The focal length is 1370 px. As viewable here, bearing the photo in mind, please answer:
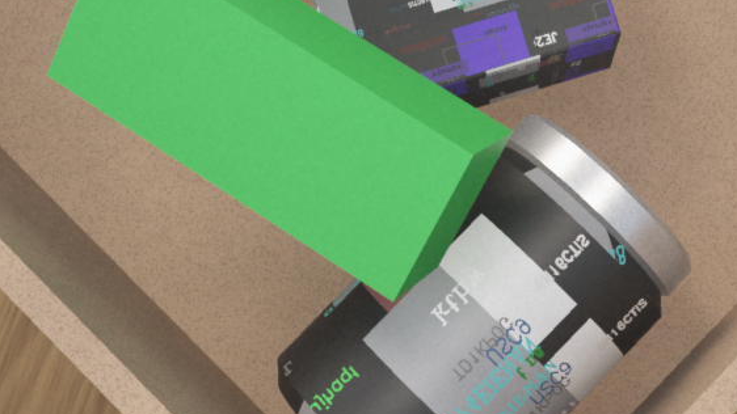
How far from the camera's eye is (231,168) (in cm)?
40.7

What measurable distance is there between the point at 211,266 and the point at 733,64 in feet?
0.688

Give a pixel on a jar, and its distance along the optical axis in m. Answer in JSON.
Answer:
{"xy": [487, 332], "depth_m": 0.422}

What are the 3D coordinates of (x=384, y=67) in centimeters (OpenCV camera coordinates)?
(0.5, -4.2, 40.9)

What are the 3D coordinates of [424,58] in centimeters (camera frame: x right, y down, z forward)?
(1.9, -5.0, 45.8)

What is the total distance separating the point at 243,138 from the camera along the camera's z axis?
0.403 metres

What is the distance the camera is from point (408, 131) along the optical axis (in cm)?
38.3

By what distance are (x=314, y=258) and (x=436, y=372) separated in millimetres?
106

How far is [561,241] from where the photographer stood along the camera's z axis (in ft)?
1.385

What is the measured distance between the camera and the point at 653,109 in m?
0.506

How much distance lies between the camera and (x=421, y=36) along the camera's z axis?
459 mm

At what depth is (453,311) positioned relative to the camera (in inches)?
16.71

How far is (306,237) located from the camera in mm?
403

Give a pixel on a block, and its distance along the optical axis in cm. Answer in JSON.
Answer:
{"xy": [276, 104], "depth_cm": 39.7}
